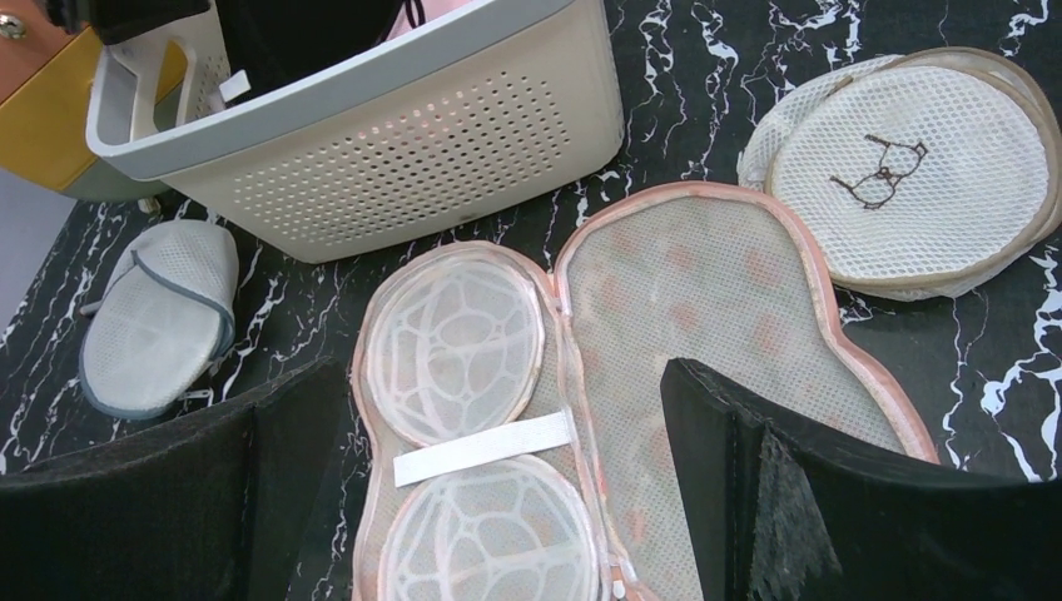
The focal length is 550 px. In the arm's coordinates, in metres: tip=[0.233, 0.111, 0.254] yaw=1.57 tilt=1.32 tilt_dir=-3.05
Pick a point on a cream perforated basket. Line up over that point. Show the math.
Cream perforated basket: pixel (451, 124)
Where the gripper would land: (636, 475)
Error right in the image ≈ -0.084 m
Error up in the image ≈ 0.214 m
Image right, in the arm's axes = (cos(yaw), sin(yaw)) = (cos(1.57), sin(1.57)) = (0.001, 1.000)
Image up, in the arm's axes = (-sin(yaw), cos(yaw)) = (-1.000, 0.001)
Move = error right × image right + error up × image up = -0.084 × (0.001, 1.000) + 0.214 × (-1.000, 0.001) = (-0.214, -0.084) m
Goal = tip + move = (0.233, 0.111) + (-0.214, -0.084) = (0.019, 0.027) m
Length of the move = √((-0.214)² + (-0.084)²) = 0.230 m
Lined up to begin with (within 0.02 m)? 0.230 ≥ 0.02, so no
